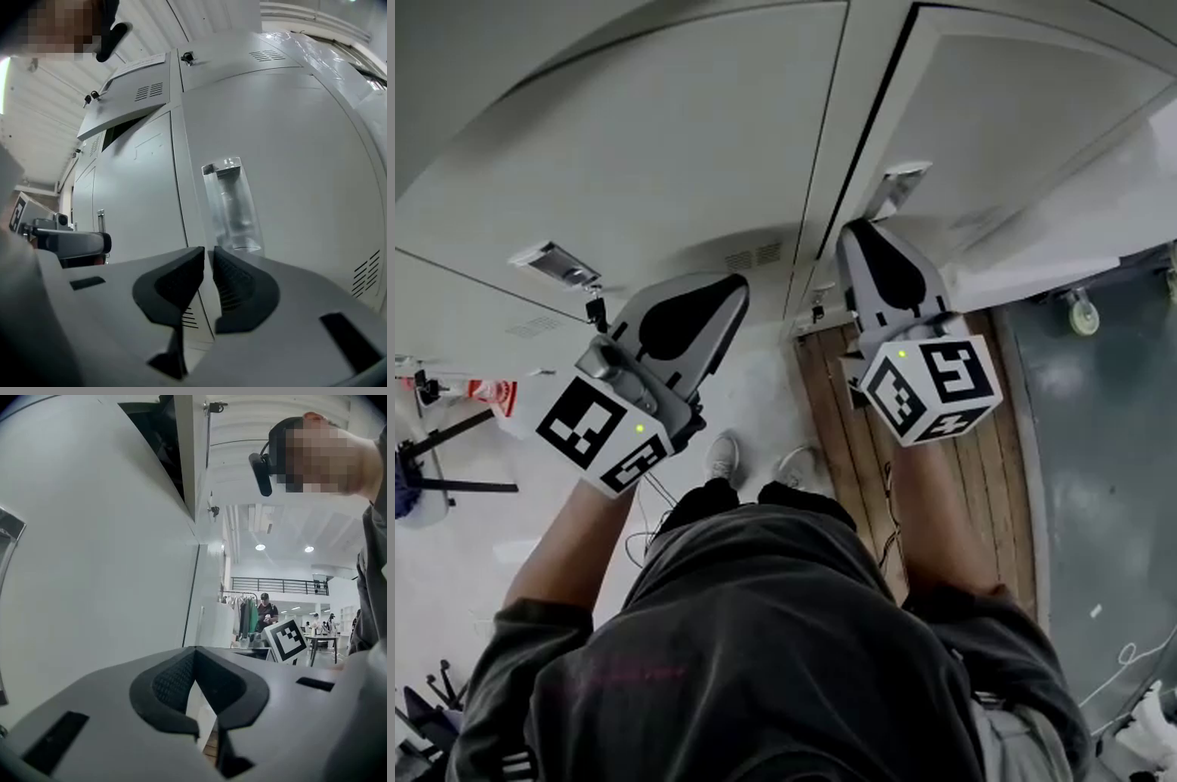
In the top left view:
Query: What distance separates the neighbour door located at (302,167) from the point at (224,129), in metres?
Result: approx 0.115 m
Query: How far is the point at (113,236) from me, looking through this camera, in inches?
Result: Its depth is about 9.6 in.
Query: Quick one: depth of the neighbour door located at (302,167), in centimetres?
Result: About 9.2 cm.
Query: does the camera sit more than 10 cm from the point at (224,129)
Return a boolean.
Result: True
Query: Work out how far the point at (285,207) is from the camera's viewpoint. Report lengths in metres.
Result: The depth is 0.109 m.
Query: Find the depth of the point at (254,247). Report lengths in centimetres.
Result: It's roughly 11.4 cm from the lens.
